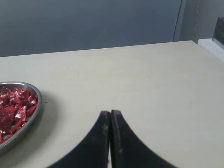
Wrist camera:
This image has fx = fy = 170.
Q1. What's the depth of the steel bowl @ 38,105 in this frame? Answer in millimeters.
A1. I'd say 358 millimeters.

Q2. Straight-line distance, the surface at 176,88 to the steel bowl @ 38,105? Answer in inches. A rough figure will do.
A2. Looks like 13 inches.

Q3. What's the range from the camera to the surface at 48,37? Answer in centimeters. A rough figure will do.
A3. About 87 centimeters.

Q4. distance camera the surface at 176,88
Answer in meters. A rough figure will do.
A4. Looks like 0.44 meters.

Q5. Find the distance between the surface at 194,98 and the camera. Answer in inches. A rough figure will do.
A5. 16 inches.

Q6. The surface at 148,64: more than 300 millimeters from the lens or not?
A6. yes

